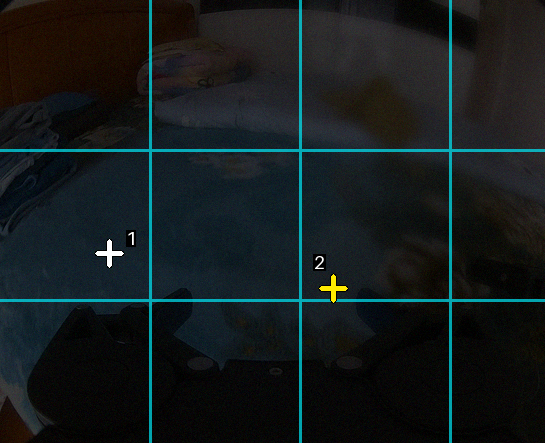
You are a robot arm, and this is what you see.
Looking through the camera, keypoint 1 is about 25.0 cm away.
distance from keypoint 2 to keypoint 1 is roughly 25.2 cm
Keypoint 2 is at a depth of 23.3 cm.
